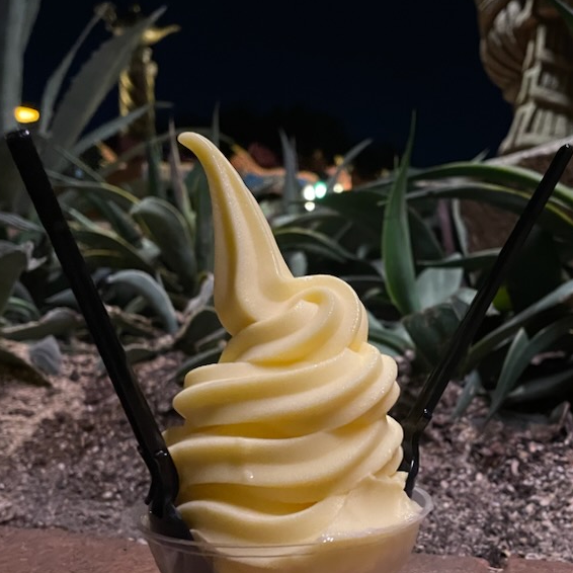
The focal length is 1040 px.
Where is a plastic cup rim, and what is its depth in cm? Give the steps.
Pixel: (284, 546)
Opposite edges: (147, 542), (425, 516)
Span in pixels = sqrt((425 - 147)^2 + (542 - 516)^2) = 279 px
Real span: about 8.7 cm
Depth = focal length * real span / span in pixels = 1040 * 8.7 / 279 = 32.4 cm
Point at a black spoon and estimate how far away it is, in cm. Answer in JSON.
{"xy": [120, 378], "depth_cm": 32.3}
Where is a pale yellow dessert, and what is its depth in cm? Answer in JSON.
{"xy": [287, 461], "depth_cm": 33.3}
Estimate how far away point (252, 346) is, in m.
0.363
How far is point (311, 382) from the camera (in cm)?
34.4
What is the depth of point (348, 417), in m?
0.342
